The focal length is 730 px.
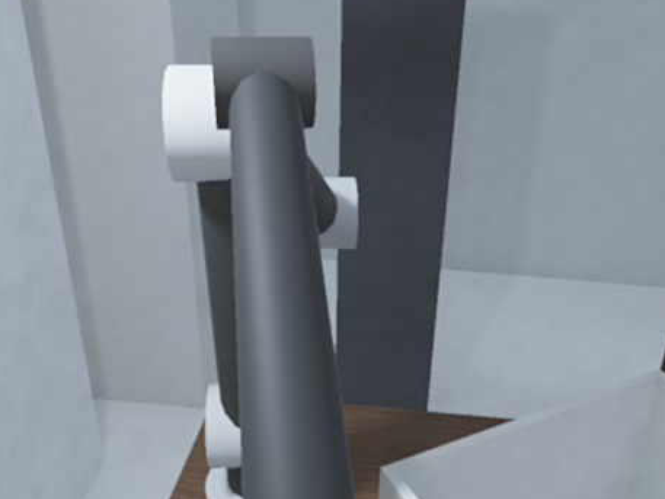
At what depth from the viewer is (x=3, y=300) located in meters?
1.378

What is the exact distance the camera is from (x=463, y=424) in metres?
0.935

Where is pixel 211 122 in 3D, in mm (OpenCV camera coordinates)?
(-84, -88, 516)

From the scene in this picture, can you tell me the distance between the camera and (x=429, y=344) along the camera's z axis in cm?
186.2

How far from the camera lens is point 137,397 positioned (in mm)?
2099

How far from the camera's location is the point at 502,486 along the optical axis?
62.6 centimetres

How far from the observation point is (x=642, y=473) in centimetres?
70.6

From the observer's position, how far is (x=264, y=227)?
34.2 cm

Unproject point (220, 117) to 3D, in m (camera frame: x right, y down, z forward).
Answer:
(-0.066, -0.078, 0.435)

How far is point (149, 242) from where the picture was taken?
1863 millimetres

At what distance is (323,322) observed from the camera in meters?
0.316
